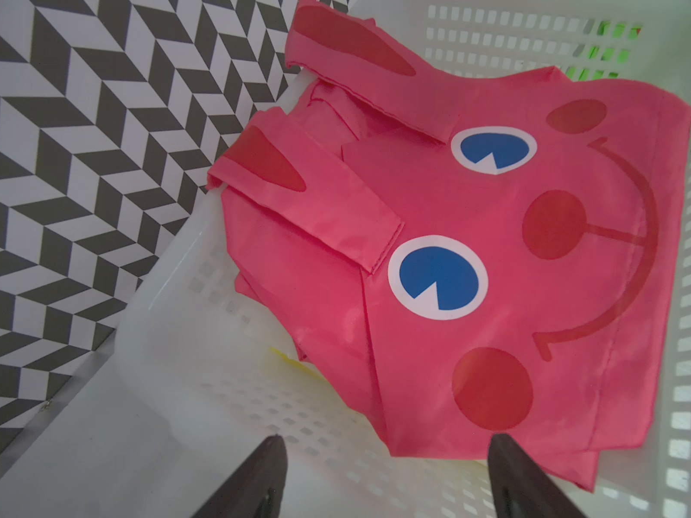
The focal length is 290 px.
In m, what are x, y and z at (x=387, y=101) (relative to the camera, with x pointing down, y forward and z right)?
(-0.101, 0.199, 0.029)

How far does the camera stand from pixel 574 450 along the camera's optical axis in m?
0.11

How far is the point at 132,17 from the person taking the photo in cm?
21.5

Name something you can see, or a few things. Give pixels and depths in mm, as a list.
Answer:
- pink raincoat (494, 250): 152 mm

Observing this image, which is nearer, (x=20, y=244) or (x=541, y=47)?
(x=20, y=244)

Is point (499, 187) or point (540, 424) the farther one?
point (499, 187)

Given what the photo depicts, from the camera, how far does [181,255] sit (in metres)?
0.16

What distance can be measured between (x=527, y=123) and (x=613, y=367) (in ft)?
0.47

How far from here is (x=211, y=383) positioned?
6.38 inches

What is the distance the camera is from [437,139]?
0.19m

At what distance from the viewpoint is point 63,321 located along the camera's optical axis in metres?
0.26

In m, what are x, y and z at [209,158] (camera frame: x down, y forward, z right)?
(-0.095, 0.300, -0.136)

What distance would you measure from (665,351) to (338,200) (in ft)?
0.57

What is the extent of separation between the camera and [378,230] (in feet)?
0.52

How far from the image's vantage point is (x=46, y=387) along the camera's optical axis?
0.27m

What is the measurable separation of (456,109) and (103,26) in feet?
0.81

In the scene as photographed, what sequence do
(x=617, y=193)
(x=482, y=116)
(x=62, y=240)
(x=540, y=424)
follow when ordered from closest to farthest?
(x=540, y=424), (x=617, y=193), (x=482, y=116), (x=62, y=240)

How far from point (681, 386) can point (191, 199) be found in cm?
37.0
